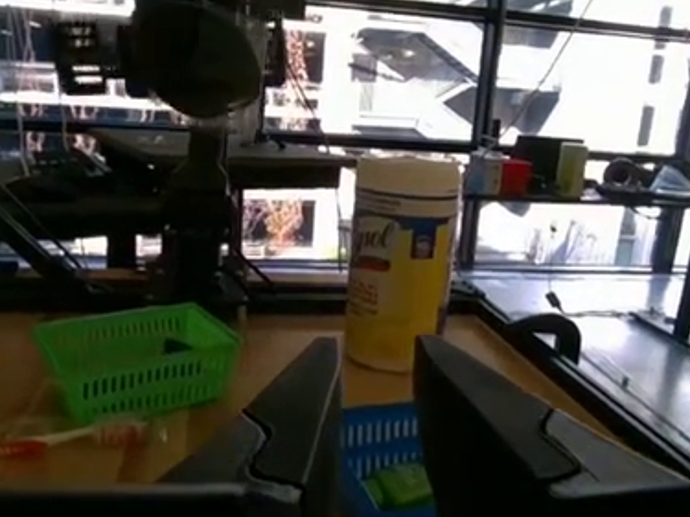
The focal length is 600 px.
the surface at (52, 286) distance from lens: 710 millimetres
the surface at (462, 41) vs the surface at (100, 449) nearer: the surface at (100, 449)
the surface at (127, 186) camera depth: 1068 millimetres
